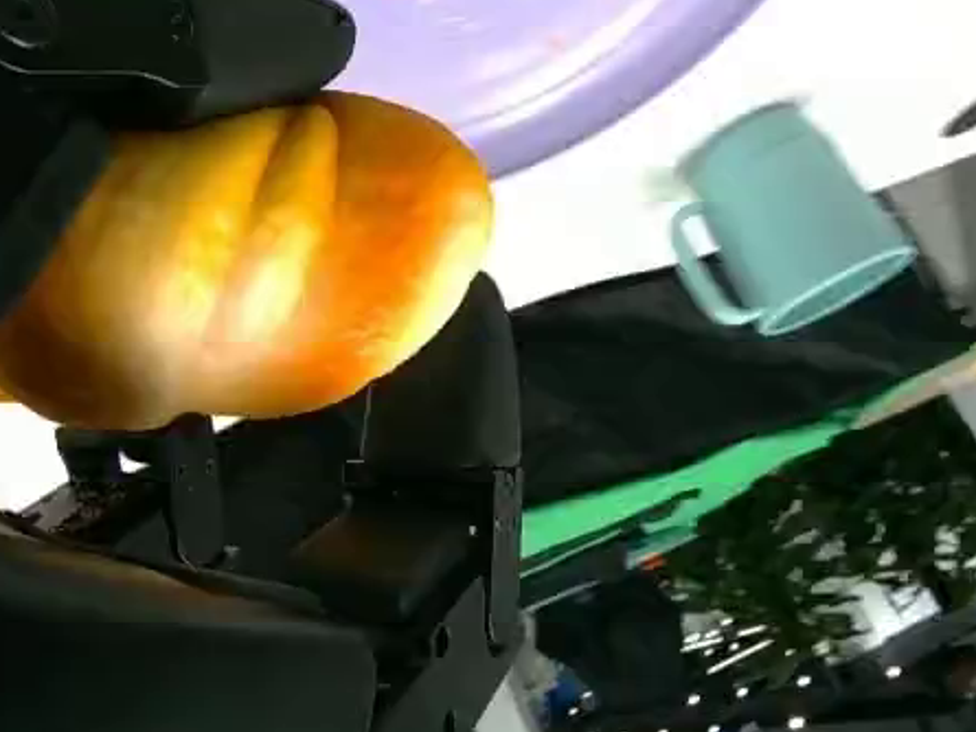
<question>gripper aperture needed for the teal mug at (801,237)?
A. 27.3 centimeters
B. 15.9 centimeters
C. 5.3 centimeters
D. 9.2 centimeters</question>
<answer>D</answer>
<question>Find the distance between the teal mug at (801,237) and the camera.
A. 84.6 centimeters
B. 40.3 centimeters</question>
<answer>B</answer>
